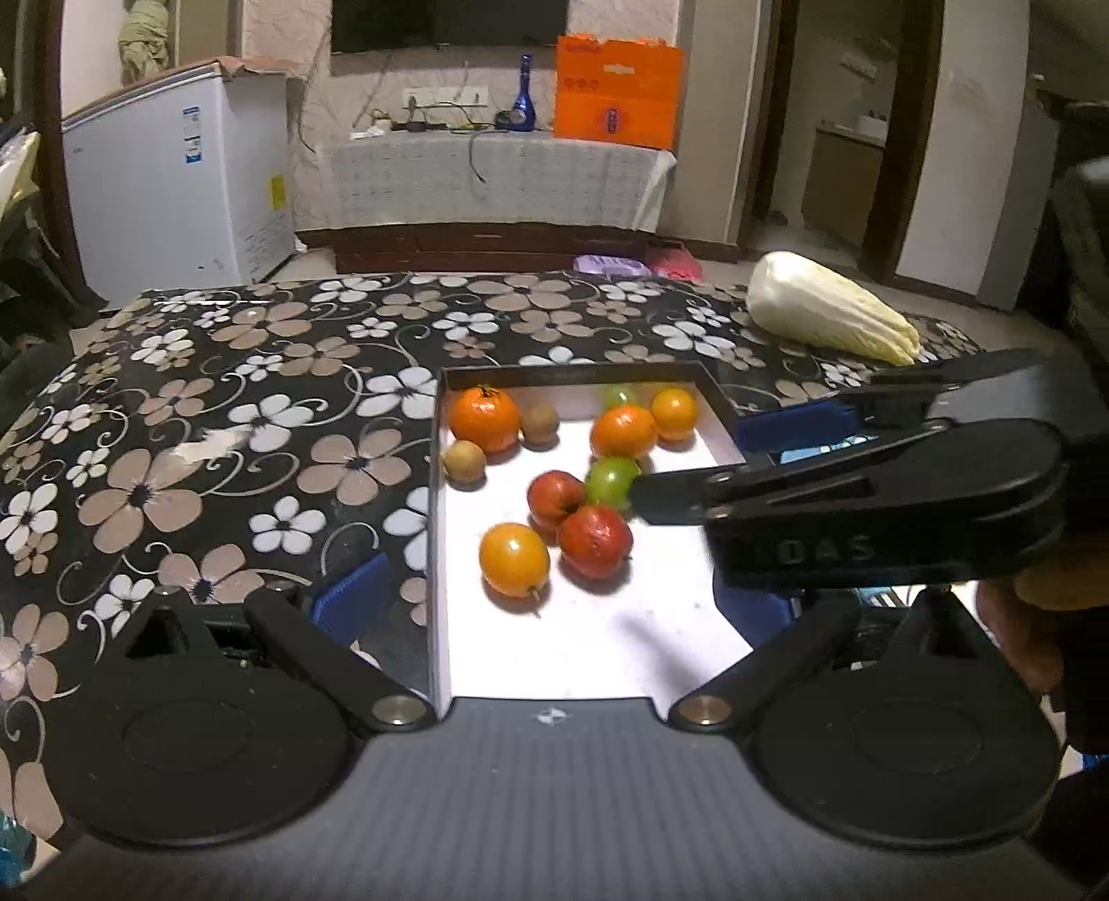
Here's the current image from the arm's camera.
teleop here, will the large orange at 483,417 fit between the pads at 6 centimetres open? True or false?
True.
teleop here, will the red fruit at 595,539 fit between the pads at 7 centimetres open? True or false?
True.
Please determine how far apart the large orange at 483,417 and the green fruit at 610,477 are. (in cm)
Around 8.3 centimetres.
